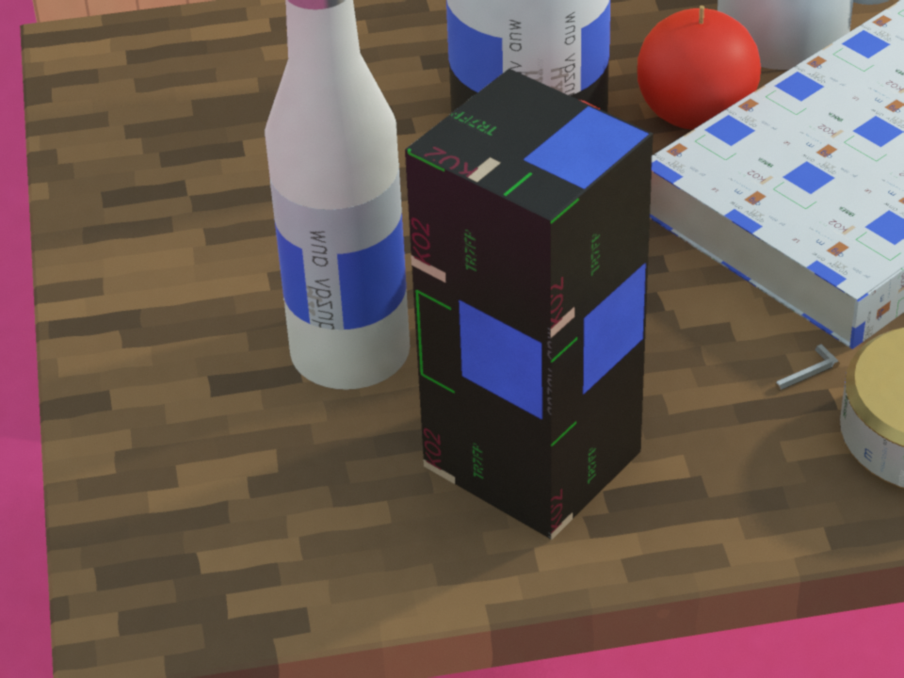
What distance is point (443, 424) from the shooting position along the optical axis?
100.5 cm

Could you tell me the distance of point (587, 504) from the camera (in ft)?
3.331

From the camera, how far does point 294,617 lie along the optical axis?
3.195 ft

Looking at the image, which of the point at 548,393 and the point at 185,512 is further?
the point at 185,512

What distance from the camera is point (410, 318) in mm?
1113

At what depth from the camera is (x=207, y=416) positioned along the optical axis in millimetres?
1067

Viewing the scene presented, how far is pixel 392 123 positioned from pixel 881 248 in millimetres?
263

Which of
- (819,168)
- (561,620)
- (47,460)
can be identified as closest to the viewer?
(561,620)

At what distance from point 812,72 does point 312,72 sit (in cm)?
34.9

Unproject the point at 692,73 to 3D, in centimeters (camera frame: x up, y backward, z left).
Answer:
(14.2, -117.3, -12.8)

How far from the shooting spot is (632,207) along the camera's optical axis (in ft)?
3.025

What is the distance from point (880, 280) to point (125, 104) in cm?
44.6

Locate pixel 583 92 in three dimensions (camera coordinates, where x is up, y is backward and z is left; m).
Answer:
(0.133, -1.183, -0.071)

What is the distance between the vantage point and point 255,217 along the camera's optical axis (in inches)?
46.23

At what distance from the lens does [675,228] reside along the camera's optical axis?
1.153m

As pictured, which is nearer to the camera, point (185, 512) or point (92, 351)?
point (185, 512)

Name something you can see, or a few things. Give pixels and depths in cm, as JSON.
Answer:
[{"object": "hex key", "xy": [811, 370], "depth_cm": 107.0}]

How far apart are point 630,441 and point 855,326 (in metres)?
0.136
